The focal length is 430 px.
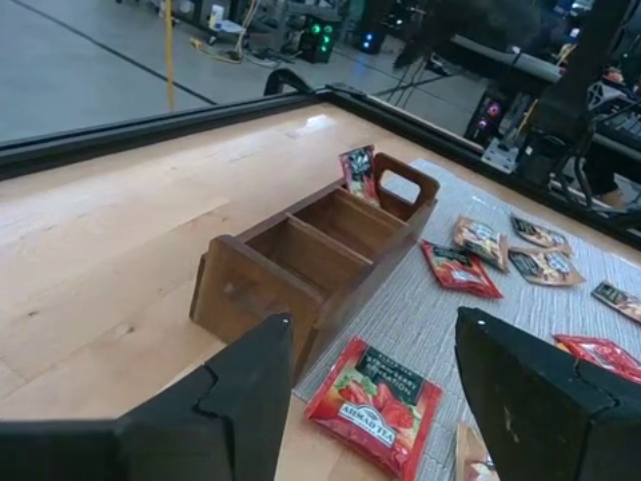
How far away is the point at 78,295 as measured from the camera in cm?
25.3

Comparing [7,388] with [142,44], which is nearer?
[7,388]

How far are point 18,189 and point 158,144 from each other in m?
0.15

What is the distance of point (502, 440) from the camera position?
81 mm

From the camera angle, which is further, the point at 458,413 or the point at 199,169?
the point at 199,169

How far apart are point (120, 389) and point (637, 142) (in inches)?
46.64

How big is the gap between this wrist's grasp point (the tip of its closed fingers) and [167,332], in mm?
177

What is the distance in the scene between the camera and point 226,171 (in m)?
0.43

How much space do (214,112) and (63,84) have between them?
244.0 centimetres

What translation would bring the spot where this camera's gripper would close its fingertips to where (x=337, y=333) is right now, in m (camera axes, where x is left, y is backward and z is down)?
(0.002, -0.175, 0.041)

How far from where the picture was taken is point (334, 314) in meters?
0.25

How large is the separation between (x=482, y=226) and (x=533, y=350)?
45.4 centimetres

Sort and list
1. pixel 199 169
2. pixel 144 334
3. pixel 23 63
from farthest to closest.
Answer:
pixel 23 63 → pixel 199 169 → pixel 144 334

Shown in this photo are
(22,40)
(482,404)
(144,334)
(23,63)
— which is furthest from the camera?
(22,40)

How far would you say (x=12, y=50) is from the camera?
2635 mm

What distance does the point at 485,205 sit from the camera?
0.58 metres

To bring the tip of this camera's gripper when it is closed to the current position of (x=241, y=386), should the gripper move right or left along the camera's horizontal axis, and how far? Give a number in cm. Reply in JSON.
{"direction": "left", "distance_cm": 2.5}

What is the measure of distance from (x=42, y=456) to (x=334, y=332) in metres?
0.24

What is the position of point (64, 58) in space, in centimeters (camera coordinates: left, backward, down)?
(162.3, -277.2, -115.8)

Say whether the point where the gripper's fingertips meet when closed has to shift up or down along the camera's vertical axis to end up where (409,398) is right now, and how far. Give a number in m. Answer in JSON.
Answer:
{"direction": "down", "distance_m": 0.075}

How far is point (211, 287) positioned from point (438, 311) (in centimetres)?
18.7

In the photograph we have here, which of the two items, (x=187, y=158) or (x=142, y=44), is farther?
(x=142, y=44)

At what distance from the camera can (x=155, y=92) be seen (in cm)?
276.6

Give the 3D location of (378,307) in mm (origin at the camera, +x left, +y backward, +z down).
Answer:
(-44, -327, 51)

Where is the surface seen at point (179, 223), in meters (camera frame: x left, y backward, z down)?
(0.109, -0.339, -0.013)

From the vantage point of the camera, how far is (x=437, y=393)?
27.0cm

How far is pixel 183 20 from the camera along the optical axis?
4150 millimetres
